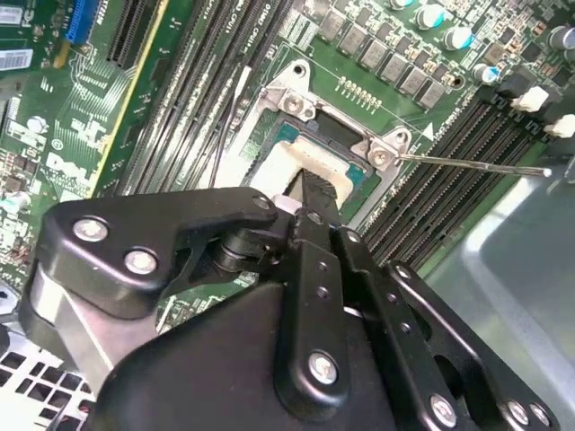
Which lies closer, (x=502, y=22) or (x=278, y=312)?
(x=278, y=312)

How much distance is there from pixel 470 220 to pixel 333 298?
133 mm

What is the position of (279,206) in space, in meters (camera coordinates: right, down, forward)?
(-0.002, -0.002, 0.141)

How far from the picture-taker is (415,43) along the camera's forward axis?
15.0 centimetres

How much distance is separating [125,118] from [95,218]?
0.247ft

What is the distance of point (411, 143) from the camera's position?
169 millimetres

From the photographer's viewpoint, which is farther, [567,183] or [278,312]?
[567,183]

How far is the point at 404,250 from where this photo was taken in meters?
0.193

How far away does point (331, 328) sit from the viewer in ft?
0.247

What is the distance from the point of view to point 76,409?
239mm

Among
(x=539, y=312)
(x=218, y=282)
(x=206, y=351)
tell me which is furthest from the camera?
(x=539, y=312)

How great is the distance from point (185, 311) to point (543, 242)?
19.1cm

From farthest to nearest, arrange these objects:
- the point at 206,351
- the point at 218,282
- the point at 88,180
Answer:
1. the point at 88,180
2. the point at 218,282
3. the point at 206,351

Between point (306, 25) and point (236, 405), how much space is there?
0.143m

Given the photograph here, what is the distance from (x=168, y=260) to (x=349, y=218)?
124 millimetres

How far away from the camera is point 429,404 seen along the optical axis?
0.067 m

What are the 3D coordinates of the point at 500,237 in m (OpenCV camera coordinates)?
(0.108, 0.012, 0.177)

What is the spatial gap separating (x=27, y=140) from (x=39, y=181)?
0.071 ft

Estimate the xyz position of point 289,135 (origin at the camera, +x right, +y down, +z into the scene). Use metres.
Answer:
(0.002, -0.035, 0.162)

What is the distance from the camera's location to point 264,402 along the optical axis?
0.198ft

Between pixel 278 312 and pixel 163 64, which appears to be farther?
pixel 163 64

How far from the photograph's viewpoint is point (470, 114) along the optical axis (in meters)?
0.158

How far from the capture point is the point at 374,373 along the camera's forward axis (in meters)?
0.079
